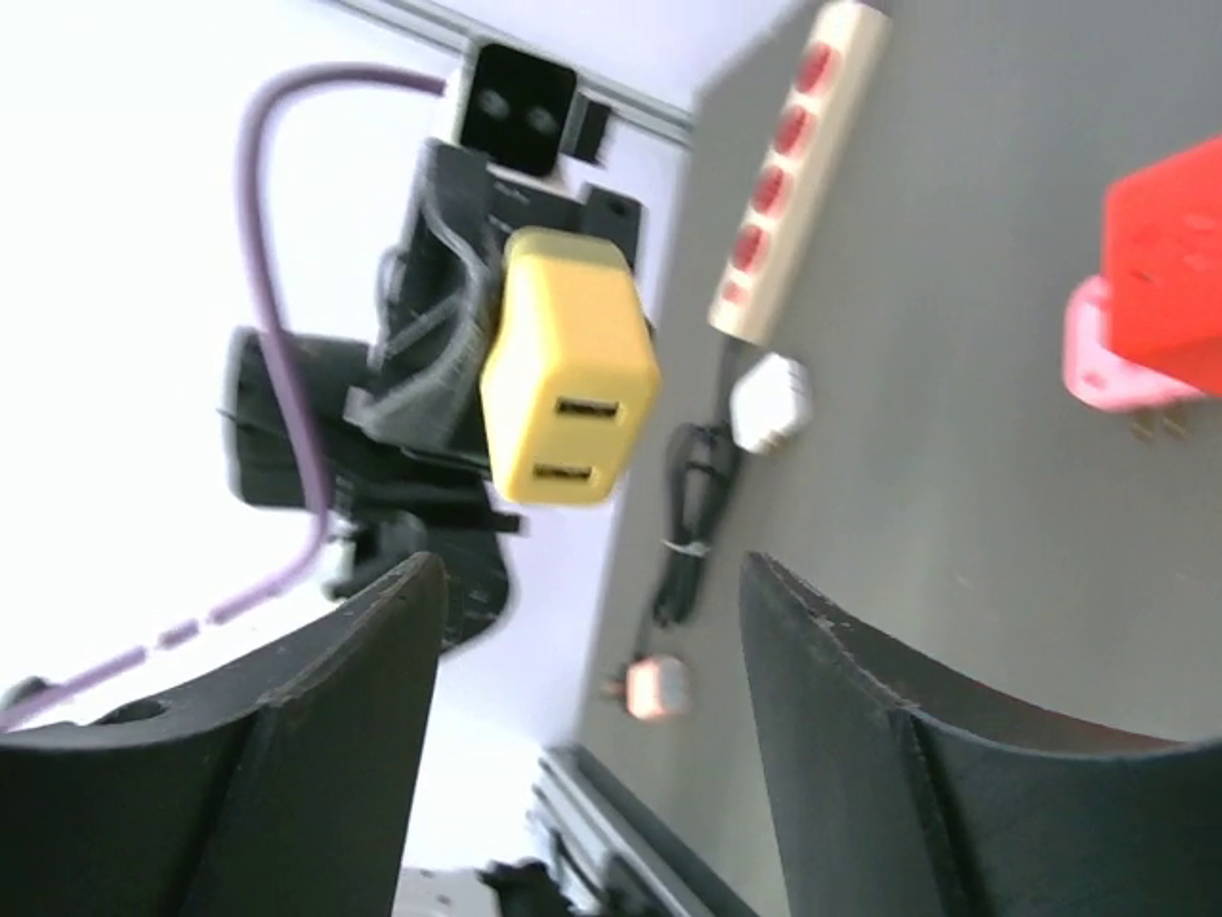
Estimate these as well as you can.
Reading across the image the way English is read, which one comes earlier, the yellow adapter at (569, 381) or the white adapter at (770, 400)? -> The yellow adapter.
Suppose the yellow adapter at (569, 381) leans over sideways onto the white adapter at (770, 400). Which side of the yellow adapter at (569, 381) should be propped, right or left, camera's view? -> Right.
